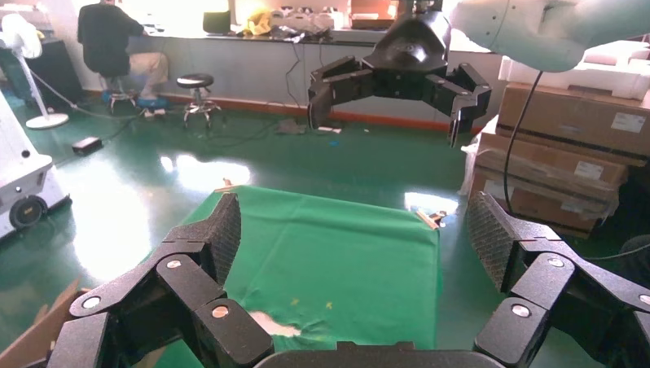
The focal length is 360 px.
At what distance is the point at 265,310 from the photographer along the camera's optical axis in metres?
0.634

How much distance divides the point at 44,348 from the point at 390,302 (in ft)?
1.851

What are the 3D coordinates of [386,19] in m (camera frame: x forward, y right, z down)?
(2.799, 0.490, -1.313)

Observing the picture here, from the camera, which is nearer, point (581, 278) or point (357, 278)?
point (581, 278)

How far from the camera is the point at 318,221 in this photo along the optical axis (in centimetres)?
84.9

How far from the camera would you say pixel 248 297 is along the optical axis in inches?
25.91

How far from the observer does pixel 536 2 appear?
0.568 metres

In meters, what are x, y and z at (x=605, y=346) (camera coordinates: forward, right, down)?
(0.095, 0.077, 0.045)

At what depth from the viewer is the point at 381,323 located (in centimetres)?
60.7

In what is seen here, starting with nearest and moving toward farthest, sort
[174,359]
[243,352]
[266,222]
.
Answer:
[243,352], [174,359], [266,222]

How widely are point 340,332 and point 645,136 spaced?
1654 mm

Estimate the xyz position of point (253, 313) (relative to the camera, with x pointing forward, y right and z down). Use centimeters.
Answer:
(63.1, -12.6, 22.9)

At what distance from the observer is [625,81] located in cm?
151.6

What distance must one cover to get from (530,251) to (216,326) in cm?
9.5

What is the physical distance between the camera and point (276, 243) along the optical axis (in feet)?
2.569

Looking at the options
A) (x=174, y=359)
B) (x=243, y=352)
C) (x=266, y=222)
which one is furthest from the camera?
(x=266, y=222)

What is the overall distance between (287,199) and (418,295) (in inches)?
16.21

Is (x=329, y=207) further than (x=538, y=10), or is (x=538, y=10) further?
(x=329, y=207)

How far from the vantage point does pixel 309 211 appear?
2.890ft

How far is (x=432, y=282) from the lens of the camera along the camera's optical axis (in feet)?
2.257

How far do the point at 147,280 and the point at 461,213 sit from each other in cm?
222.7

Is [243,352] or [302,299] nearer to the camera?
[243,352]

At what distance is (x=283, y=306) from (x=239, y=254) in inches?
6.75
